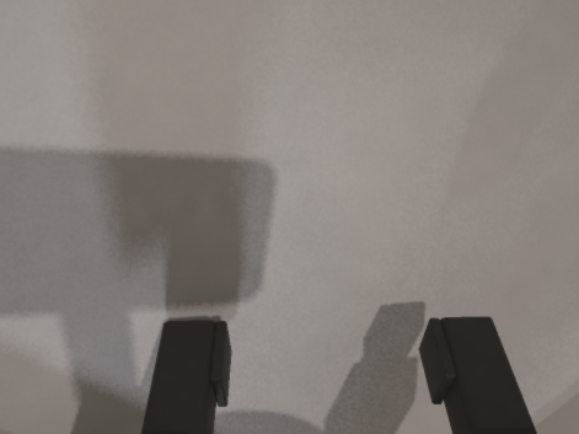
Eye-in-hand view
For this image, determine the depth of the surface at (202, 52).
8.6 centimetres or so.
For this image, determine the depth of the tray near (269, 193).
10.5 centimetres or so.
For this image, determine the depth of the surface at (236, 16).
8.5 centimetres or so.
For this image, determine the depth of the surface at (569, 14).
10.6 centimetres or so.
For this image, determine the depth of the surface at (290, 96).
9.6 centimetres or so.
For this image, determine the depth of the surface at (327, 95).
9.8 centimetres or so.
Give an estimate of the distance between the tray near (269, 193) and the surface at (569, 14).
The distance is about 7.8 centimetres.
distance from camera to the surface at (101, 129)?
Close to 8.7 centimetres.
